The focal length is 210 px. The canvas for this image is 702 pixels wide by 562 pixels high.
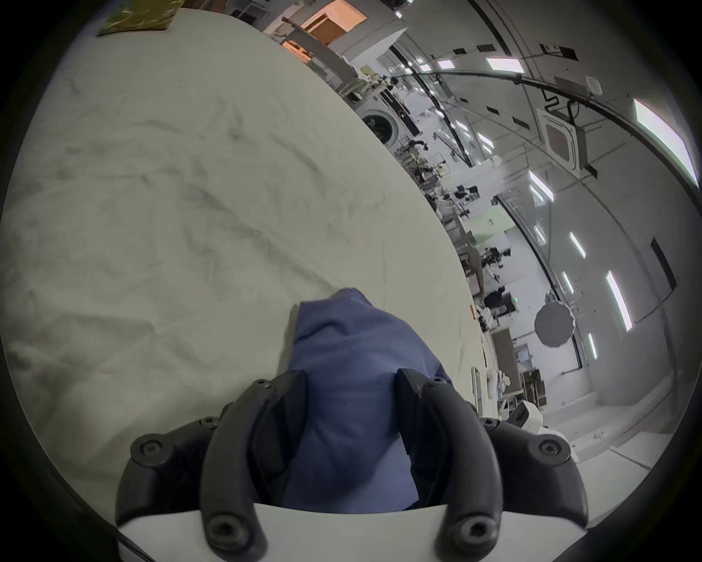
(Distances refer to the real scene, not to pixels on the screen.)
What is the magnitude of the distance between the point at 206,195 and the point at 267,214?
0.162 feet

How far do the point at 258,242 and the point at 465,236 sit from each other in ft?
18.414

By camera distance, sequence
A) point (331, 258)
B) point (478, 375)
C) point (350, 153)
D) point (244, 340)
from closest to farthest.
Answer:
point (244, 340)
point (331, 258)
point (350, 153)
point (478, 375)

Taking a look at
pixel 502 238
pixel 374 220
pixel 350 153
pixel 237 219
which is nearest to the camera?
pixel 237 219

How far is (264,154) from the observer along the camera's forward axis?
16.3 centimetres

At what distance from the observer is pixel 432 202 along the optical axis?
4638 mm

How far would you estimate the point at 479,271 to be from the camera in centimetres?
255.6

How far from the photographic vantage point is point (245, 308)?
0.106 m

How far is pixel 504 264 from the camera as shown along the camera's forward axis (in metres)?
4.001

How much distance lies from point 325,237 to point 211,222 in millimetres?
106

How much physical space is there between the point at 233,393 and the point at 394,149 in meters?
2.297

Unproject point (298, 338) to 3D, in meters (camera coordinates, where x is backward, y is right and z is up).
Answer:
(-0.123, -0.033, -0.035)

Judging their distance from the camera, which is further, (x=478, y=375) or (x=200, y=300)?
(x=478, y=375)

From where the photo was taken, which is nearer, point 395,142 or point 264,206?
point 264,206

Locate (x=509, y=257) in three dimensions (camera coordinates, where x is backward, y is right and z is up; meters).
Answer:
(-3.967, 3.735, 0.577)

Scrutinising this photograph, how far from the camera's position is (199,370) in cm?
7.4

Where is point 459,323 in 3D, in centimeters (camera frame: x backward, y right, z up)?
(-53.5, 31.0, -12.1)

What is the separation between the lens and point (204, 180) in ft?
0.349

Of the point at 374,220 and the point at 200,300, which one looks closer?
the point at 200,300

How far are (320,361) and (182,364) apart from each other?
7.3 centimetres

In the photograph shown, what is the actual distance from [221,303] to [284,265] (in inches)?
2.16

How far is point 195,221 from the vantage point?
0.311 ft

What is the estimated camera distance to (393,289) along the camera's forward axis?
26.7 centimetres
